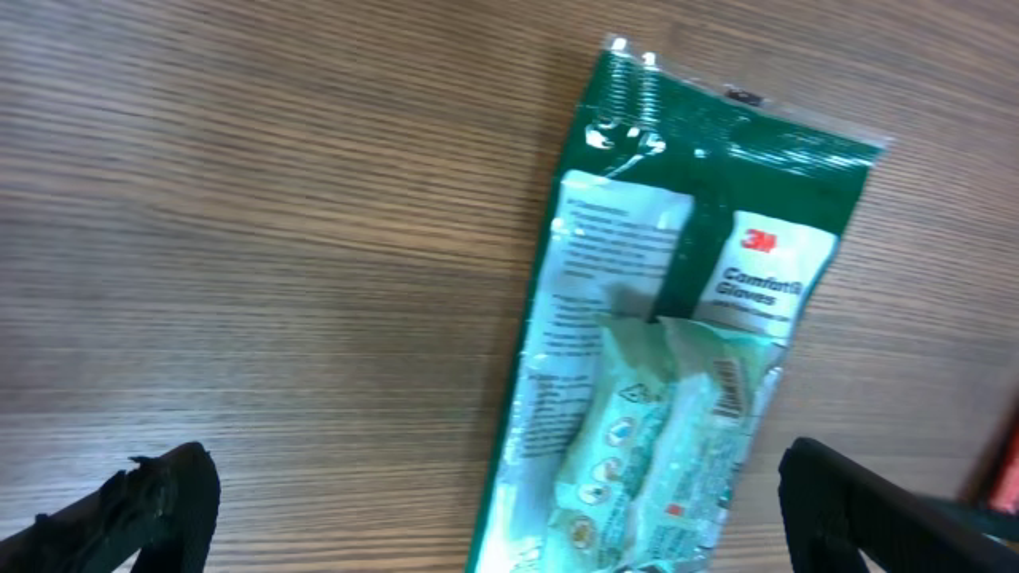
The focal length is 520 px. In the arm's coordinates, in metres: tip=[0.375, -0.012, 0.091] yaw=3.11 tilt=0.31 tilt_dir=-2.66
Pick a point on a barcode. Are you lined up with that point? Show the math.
Barcode: at (726, 366)
Spot straight below the gripper: (432, 297)
Gap right in the image ≈ 0.107 m
Gap up in the image ≈ -0.027 m
Image right, in the arm's axes = (cos(yaw), sin(yaw)) = (cos(3.11), sin(3.11)) = (-1.000, 0.032)
Image up, in the arm's axes = (-sin(yaw), cos(yaw)) = (-0.032, -1.000)
Move = gap right · image right + gap up · image up = 0.107 · (-1.000, 0.032) + (-0.027) · (-0.032, -1.000) = (-0.106, 0.030) m
Target = tip + move = (0.375, -0.012) + (-0.106, 0.030) = (0.269, 0.018) m
Distance to move = √((-0.106)² + 0.030²) = 0.110 m
Lined up (within 0.02 m)? 0.110 ≥ 0.02, so no
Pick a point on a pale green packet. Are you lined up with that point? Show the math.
Pale green packet: at (599, 478)
Spot straight below the gripper: (432, 297)
Gap right in the image ≈ 0.056 m
Gap up in the image ≈ -0.066 m
Image right, in the arm's axes = (cos(yaw), sin(yaw)) = (cos(3.11), sin(3.11)) = (-1.000, 0.032)
Image up, in the arm's axes = (-sin(yaw), cos(yaw)) = (-0.032, -1.000)
Move = gap right · image right + gap up · image up = 0.056 · (-1.000, 0.032) + (-0.066) · (-0.032, -1.000) = (-0.054, 0.068) m
Target = tip + move = (0.375, -0.012) + (-0.054, 0.068) = (0.321, 0.056) m
Distance to move = √((-0.054)² + 0.068²) = 0.087 m
Lined up (within 0.02 m)? 0.087 ≥ 0.02, so no
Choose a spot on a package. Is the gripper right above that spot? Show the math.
Package: at (706, 188)
Spot straight below the gripper: (432, 297)
Gap right in the image ≈ 0.103 m
Gap up in the image ≈ 0.039 m
Image right, in the arm's axes = (cos(yaw), sin(yaw)) = (cos(3.11), sin(3.11)) = (-1.000, 0.032)
Image up, in the arm's axes = (-sin(yaw), cos(yaw)) = (-0.032, -1.000)
Move = gap right · image right + gap up · image up = 0.103 · (-1.000, 0.032) + 0.039 · (-0.032, -1.000) = (-0.104, -0.036) m
Target = tip + move = (0.375, -0.012) + (-0.104, -0.036) = (0.271, -0.048) m
Distance to move = √((-0.104)² + (-0.036)²) = 0.110 m
Lined up (within 0.02 m)? 0.110 ≥ 0.02, so no
